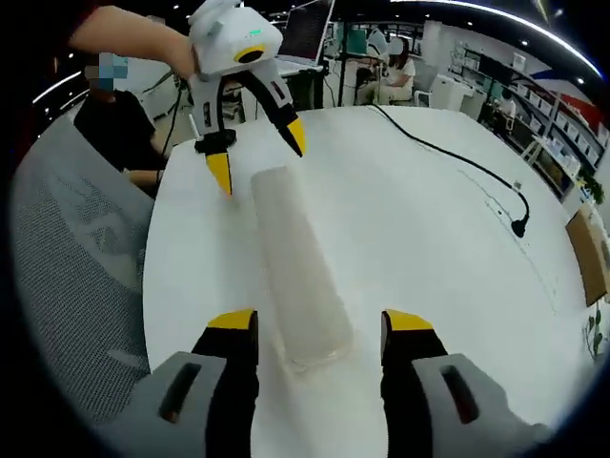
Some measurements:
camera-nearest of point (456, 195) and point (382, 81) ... Point (456, 195)
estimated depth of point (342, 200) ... 276 mm
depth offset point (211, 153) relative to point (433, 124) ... -325 mm
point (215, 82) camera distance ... 143 mm
